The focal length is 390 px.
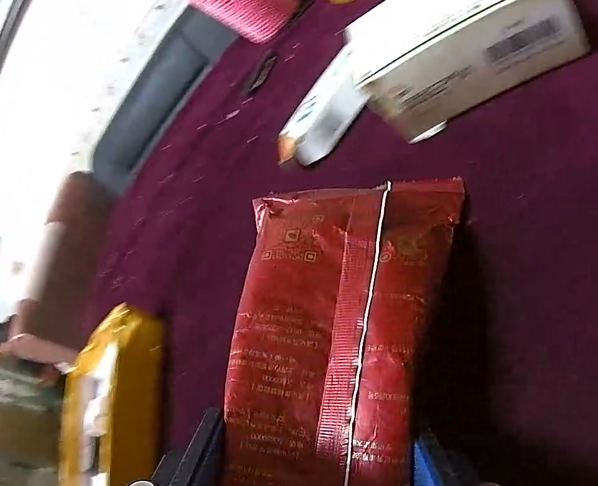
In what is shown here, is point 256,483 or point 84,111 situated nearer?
point 256,483

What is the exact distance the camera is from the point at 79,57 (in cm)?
142.9

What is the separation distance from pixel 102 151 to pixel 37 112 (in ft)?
1.575

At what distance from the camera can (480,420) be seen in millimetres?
103

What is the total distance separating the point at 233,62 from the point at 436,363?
1.725 ft

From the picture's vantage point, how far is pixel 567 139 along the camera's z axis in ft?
0.385

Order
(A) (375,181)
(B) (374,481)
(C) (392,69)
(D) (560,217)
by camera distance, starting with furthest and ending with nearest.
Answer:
(A) (375,181), (C) (392,69), (D) (560,217), (B) (374,481)

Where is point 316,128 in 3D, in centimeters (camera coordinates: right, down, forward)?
(1.0, -7.1, 23.0)

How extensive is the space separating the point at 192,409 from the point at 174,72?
1.446 m

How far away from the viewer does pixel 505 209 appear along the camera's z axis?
0.128 meters

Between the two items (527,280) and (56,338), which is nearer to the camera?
(527,280)

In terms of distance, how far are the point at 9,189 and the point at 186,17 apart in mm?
1453

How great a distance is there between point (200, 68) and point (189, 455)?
1.521 metres

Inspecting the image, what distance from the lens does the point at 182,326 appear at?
295 mm

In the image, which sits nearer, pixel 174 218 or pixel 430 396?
pixel 430 396

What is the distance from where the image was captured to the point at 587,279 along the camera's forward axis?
0.095m

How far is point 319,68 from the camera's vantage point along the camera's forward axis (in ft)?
0.981

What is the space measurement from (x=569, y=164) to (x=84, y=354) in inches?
20.42

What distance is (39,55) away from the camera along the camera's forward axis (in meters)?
1.349

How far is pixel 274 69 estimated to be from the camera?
1.238ft

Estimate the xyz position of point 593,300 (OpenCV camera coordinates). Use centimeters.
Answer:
(8.9, 1.3, 9.1)

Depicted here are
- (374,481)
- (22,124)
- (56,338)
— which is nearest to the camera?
(374,481)

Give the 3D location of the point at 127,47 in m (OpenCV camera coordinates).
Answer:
(-0.761, -0.919, 1.462)
